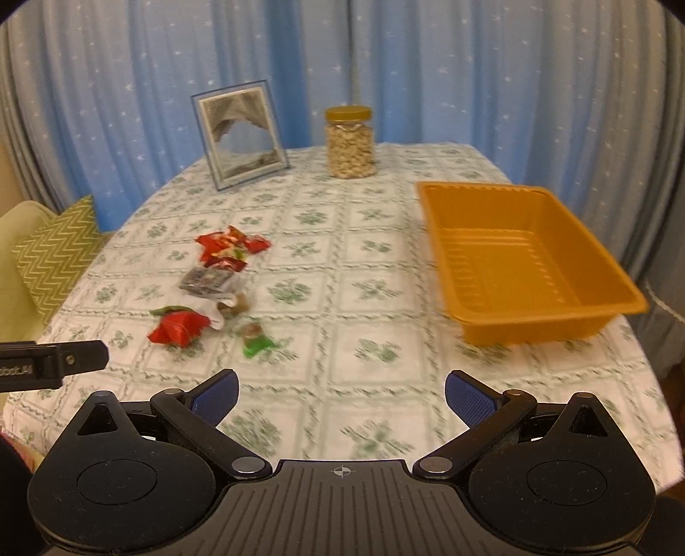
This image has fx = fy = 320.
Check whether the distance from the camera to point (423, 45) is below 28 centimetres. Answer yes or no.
no

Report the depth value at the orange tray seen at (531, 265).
~36.7 centimetres

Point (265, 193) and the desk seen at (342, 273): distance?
~30.7 centimetres

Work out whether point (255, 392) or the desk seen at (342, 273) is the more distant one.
the desk seen at (342, 273)

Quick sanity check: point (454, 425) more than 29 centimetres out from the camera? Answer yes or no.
no

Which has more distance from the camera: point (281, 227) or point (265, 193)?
point (265, 193)

